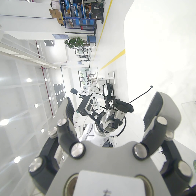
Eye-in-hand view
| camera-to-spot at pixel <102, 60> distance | 3.9 m |
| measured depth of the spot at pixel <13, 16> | 4.1 m |
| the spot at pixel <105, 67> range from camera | 3.7 m |
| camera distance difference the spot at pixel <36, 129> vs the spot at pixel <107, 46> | 2.4 m |
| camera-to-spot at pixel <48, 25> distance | 4.2 m |
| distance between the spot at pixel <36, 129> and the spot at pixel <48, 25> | 5.5 m |
